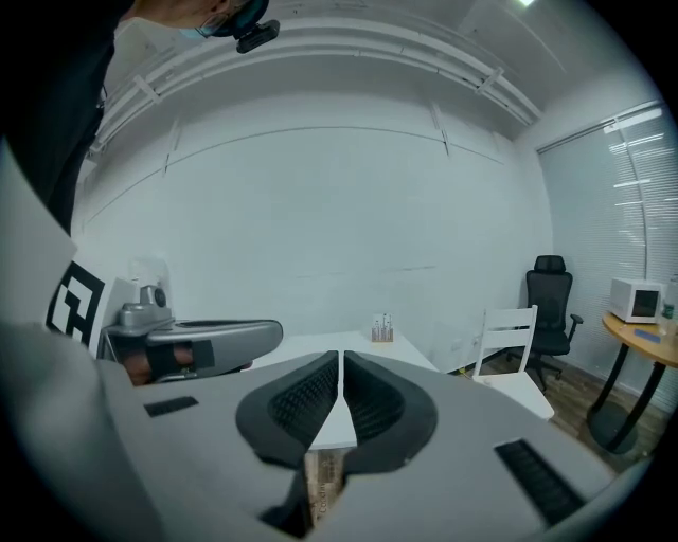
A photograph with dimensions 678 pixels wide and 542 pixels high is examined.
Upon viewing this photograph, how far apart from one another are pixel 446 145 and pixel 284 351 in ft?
6.335

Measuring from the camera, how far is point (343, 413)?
1.145 feet

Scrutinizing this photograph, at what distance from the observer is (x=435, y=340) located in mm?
1117

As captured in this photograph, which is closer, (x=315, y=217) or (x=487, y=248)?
(x=315, y=217)

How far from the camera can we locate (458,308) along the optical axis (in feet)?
3.672

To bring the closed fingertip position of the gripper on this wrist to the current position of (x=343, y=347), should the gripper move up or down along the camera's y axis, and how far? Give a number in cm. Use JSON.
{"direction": "down", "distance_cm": 30.9}

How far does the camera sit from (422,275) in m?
1.078

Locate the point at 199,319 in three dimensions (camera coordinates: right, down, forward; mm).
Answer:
(-1090, 373, 966)

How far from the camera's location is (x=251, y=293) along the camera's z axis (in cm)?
99.5

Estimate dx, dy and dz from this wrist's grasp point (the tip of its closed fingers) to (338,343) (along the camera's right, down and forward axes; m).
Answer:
(-0.008, 0.310, 0.648)

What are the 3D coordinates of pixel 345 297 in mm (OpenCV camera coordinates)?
(29, 180, 1044)

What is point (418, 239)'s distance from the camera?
1.063 m

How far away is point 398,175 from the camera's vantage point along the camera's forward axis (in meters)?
1.026

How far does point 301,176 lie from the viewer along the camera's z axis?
97.6 cm

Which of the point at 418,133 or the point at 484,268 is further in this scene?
the point at 484,268

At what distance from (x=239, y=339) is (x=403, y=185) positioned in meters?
1.256

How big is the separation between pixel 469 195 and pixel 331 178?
3.843 ft

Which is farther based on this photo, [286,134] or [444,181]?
[444,181]

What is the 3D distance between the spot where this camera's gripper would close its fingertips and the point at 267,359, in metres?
0.685

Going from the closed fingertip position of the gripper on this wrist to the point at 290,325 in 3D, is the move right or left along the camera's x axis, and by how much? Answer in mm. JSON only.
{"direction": "left", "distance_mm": 335}

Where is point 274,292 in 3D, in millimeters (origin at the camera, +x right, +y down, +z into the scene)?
(-439, 146, 1007)

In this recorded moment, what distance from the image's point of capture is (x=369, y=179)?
1013mm

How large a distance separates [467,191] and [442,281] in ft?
2.700

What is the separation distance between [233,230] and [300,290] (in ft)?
2.056

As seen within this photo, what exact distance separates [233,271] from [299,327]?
1.950 feet
